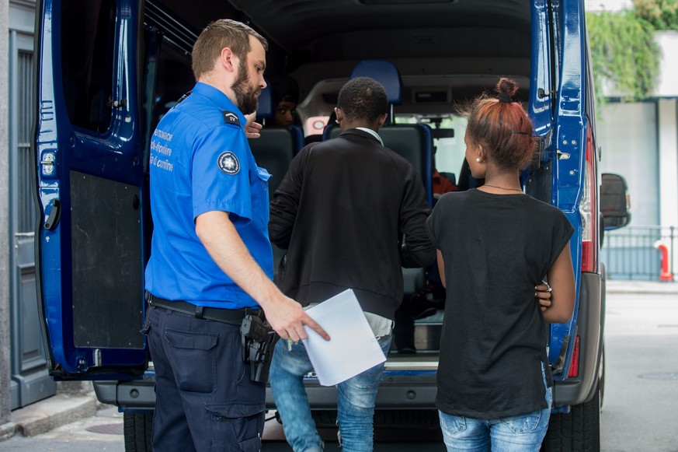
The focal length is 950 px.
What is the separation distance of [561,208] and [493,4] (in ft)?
10.1

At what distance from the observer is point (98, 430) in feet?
20.3

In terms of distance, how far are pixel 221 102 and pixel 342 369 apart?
90cm

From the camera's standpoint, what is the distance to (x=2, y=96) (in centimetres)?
567

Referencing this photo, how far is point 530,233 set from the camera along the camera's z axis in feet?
8.80

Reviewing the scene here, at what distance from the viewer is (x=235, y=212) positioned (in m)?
2.74

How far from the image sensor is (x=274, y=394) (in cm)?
375

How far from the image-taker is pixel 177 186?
9.33ft

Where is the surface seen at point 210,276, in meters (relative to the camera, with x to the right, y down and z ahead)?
(-0.39, 0.15, 2.86)

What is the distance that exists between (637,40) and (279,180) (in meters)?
14.3

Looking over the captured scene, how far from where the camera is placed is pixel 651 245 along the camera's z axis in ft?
59.0

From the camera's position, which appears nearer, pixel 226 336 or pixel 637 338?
pixel 226 336

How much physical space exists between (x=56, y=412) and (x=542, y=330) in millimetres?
4351

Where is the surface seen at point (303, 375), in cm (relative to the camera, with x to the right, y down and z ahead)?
(-14, 59, 375)

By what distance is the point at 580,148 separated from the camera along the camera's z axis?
3.77m

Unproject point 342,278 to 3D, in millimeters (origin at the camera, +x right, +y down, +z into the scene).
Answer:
(15, 197, 3615)

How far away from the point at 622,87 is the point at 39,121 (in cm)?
1584

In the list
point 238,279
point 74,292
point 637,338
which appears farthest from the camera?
point 637,338

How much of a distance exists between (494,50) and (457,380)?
477 cm

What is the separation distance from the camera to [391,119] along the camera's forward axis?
19.6ft

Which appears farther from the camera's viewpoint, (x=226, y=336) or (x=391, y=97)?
(x=391, y=97)

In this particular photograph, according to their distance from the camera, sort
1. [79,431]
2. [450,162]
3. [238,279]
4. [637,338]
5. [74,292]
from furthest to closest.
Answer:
[637,338] → [450,162] → [79,431] → [74,292] → [238,279]

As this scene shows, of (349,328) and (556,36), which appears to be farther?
(556,36)
